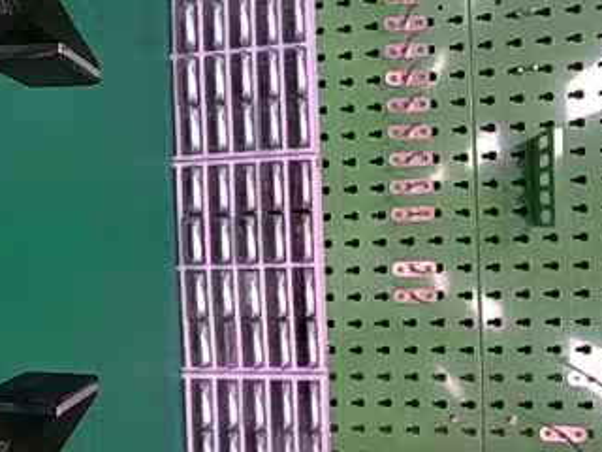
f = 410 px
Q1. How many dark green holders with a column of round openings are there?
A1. Just one

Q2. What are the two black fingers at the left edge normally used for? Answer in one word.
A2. Gripping

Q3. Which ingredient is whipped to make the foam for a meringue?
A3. Egg whites

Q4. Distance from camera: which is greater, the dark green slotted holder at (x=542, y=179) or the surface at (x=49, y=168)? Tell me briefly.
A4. The dark green slotted holder at (x=542, y=179) is the more distant one.

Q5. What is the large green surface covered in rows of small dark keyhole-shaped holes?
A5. A pegboard

